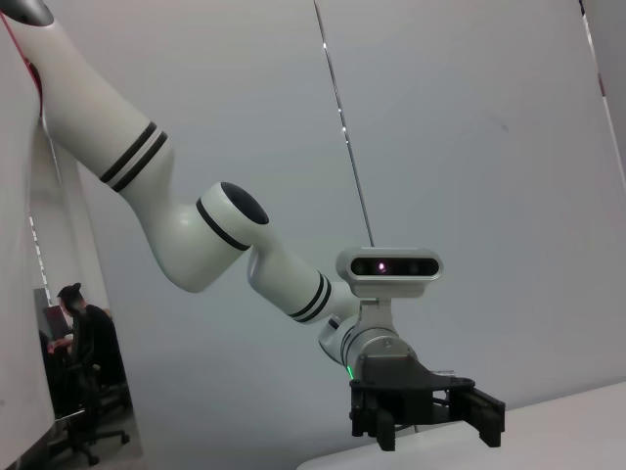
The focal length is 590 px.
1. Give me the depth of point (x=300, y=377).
913 mm
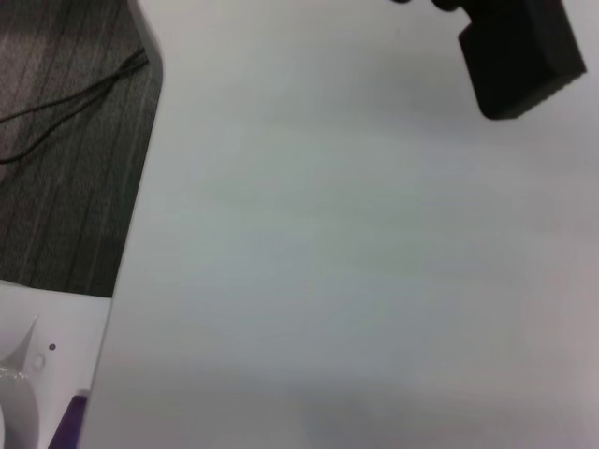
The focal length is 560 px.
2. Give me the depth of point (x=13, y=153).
1094 mm
